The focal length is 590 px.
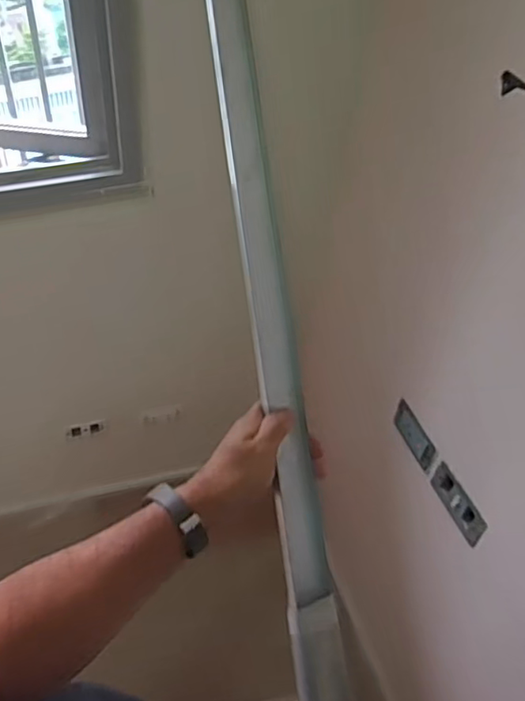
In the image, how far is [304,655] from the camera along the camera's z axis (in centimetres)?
54.1

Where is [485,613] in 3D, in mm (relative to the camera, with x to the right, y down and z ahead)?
(318, 387, 1016)

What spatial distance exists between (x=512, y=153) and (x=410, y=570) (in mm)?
785

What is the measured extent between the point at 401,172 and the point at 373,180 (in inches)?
2.35

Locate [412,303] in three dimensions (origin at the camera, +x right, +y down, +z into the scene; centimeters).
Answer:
(22.4, -8.3, 99.5)

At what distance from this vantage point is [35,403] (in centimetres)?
186.4

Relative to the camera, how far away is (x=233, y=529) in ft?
3.726

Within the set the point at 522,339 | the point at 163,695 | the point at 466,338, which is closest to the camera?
the point at 522,339

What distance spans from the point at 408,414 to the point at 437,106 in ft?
1.684

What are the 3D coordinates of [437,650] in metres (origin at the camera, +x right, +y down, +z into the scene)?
(0.281, 0.508, 1.152)

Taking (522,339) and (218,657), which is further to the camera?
(218,657)

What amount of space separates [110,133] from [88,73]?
10.7cm

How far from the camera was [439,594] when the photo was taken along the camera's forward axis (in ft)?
3.706

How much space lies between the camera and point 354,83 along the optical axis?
924mm

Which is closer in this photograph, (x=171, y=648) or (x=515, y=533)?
(x=515, y=533)

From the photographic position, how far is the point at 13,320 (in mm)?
1762

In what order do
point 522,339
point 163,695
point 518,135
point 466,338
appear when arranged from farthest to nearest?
point 163,695 > point 466,338 > point 522,339 > point 518,135

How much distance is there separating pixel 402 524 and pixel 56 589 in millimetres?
924

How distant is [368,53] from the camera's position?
2.917 ft

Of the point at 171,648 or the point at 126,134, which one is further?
the point at 171,648

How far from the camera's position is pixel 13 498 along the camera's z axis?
1850mm

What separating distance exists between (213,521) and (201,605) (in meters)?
0.150

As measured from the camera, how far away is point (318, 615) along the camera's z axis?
1.824 feet
